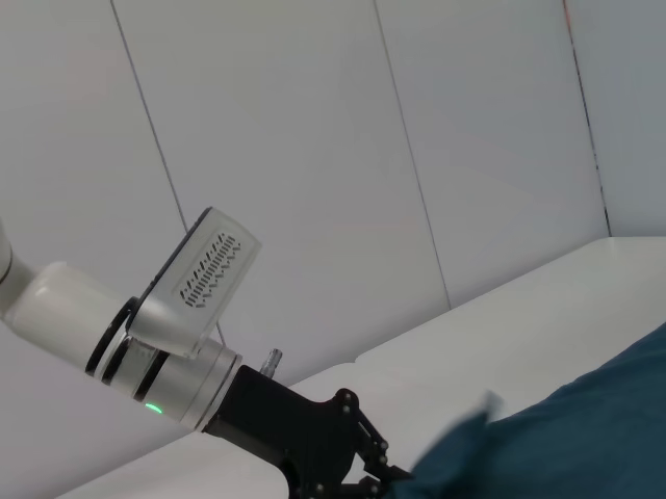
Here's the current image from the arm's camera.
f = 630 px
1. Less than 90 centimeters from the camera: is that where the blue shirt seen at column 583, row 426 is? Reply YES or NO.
YES
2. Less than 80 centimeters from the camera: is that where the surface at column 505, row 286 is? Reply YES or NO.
NO
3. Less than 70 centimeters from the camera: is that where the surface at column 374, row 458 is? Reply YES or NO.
YES
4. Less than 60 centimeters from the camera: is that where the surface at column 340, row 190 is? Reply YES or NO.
NO
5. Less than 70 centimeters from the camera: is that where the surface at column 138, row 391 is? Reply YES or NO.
YES
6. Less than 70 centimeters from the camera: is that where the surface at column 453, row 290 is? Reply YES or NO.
NO
